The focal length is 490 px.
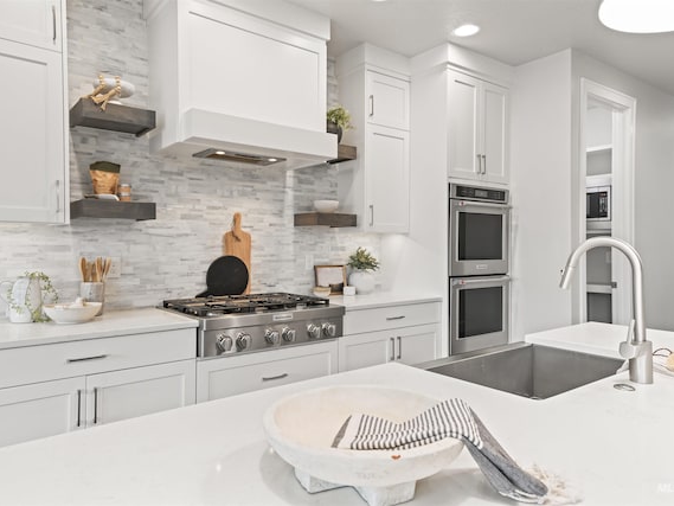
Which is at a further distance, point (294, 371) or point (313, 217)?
point (313, 217)

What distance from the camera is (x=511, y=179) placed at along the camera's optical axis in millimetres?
3948

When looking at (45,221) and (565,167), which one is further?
(565,167)

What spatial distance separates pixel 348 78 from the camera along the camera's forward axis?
3.61 meters

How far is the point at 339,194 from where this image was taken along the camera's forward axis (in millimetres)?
3669

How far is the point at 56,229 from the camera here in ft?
8.03

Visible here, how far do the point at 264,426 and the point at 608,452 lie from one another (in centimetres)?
64

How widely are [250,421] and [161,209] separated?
2.05 m

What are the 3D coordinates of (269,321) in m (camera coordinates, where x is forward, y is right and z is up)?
(2.51, -0.35, -0.35)

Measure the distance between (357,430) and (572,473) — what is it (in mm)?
361

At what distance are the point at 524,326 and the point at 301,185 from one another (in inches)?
79.6

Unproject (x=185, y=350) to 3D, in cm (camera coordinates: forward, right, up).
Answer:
(226, -70, -45)

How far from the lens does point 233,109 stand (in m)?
2.63

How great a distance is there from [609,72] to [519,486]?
4.13 metres

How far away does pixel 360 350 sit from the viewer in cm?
299

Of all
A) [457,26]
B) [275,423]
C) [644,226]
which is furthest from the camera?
[644,226]

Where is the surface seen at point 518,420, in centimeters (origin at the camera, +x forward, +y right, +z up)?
(107, 39, -36)

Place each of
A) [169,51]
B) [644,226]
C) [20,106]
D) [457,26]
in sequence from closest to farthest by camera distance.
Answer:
[20,106] < [169,51] < [457,26] < [644,226]

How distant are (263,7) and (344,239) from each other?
5.52 feet

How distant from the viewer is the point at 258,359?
249cm

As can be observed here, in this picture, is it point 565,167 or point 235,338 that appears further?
point 565,167

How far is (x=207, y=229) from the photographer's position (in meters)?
2.99

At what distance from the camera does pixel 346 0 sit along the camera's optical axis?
9.35ft
